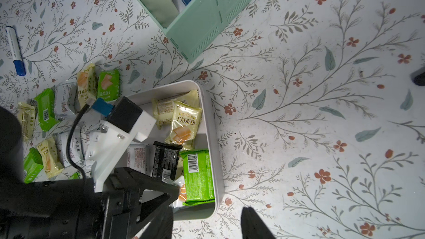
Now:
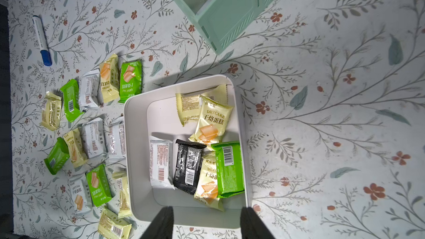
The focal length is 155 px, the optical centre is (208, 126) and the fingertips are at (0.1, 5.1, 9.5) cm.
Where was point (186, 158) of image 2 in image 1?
[162, 159]
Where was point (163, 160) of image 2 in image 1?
[140, 163]
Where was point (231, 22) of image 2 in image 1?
[198, 35]
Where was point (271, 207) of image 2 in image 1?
[241, 198]
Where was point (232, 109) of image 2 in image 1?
[202, 111]
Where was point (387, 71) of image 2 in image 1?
[325, 75]
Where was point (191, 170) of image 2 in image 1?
[168, 170]
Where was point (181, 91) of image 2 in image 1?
[156, 96]
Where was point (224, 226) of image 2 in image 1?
[200, 222]
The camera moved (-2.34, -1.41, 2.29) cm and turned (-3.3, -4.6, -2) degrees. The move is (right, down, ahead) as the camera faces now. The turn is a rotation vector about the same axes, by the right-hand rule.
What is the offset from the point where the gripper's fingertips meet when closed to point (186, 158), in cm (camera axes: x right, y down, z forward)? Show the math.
Match in image 1: (162, 159)
Lens distortion: small
Without the rotation = (162, 159) rotated by (3.3, 4.6, 2) degrees = (175, 148)
Disparity in x = 175 - 186 = -11 px
Pixels from centre = 175 - 208 = -33 px
Depth = (focal length * move right - pixels from centre * move ahead) / disparity = (155 * (-2.34) - (-33) * 2.29) / (-11) = (-362.7 - (-75.57)) / (-11) = -287.13 / (-11) = 26.1 cm
Right of the camera ~ -3.7 cm
Down from the camera ~ 5.0 cm
Offset = (right, down, depth) - fingertips = (-3.7, 5.0, 26.1) - (0.1, 5.1, 9.5) = (-3.8, -0.1, 16.6) cm
Between the fingers? no
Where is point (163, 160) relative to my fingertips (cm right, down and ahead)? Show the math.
Match in image 1: (140, 163)
Lens distortion: small
Without the rotation = (140, 163) rotated by (3.3, 4.6, 2) degrees = (154, 151)
Disparity in x = 154 - 163 = -9 px, too small to triangulate
Depth ~ 27.5 cm
Right of the camera ~ -8.0 cm
Down from the camera ~ 5.6 cm
Offset = (right, down, depth) - fingertips = (-8.0, 5.6, 27.5) - (0.1, 5.1, 9.5) = (-8.1, 0.5, 18.0) cm
Between the fingers? no
